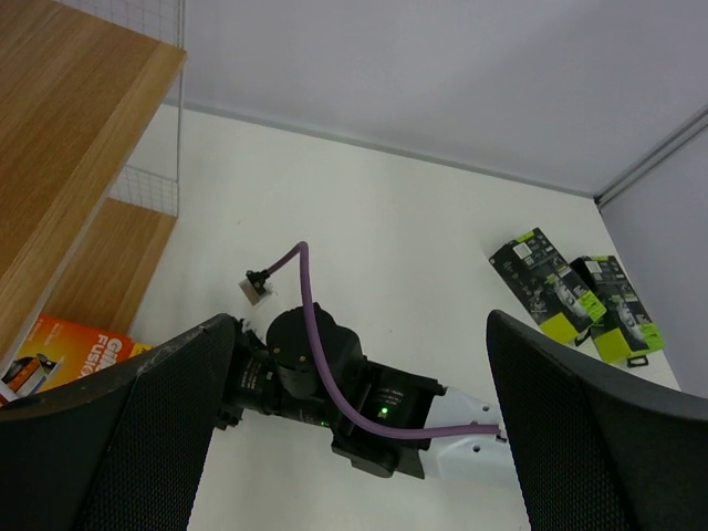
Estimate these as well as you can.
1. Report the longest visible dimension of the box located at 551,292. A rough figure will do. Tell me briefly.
18 cm.
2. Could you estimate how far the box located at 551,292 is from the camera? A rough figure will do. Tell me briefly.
Looks like 68 cm.
